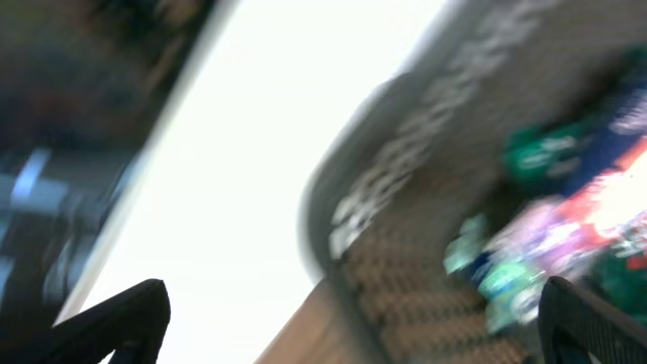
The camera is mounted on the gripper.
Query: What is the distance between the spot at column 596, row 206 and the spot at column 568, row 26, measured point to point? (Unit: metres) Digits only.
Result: 0.176
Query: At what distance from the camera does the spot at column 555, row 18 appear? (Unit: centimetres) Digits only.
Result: 30.4
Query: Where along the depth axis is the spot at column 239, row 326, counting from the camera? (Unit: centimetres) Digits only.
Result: 62.4
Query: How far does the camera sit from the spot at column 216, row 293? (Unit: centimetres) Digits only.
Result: 55.2
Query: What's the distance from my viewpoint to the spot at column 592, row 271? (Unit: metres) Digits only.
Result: 0.290
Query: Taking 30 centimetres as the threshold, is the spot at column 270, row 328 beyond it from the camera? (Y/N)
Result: Y
